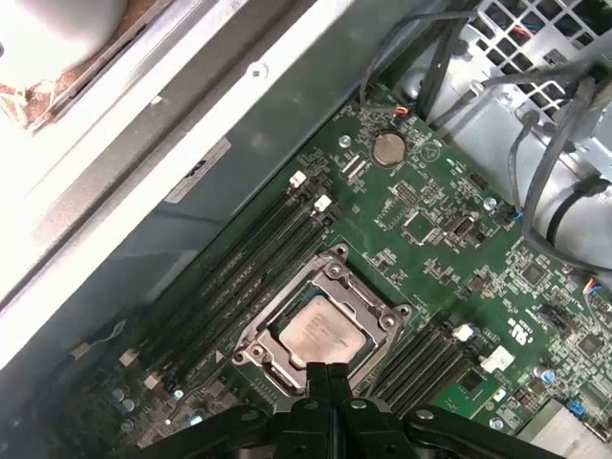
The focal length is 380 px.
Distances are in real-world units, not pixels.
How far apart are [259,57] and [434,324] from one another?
197mm

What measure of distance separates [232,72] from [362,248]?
16.6 cm

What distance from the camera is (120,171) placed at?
0.300 feet

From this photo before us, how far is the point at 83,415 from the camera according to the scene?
0.240 metres

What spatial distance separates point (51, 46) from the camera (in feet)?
0.834

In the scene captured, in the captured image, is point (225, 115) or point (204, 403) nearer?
point (225, 115)

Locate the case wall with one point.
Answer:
[143, 230]

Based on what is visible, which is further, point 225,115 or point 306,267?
point 306,267

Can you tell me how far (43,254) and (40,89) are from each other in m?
0.229

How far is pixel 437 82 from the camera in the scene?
250 mm

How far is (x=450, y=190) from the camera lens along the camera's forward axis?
0.794ft

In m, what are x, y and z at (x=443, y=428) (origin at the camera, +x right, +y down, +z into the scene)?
(0.038, 0.053, 0.102)

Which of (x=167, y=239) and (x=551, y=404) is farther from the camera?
(x=551, y=404)

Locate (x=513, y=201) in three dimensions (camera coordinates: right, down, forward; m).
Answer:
(0.141, -0.022, 0.252)

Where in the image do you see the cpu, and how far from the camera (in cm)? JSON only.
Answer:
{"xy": [320, 331], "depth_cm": 23.3}

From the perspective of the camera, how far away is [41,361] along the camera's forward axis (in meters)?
0.164

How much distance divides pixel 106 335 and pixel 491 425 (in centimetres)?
24.2

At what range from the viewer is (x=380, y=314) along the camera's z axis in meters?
0.237

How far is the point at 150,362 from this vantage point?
0.231 metres

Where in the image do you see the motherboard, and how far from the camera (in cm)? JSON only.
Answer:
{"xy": [429, 220], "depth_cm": 24.2}

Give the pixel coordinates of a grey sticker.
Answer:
[198, 169]
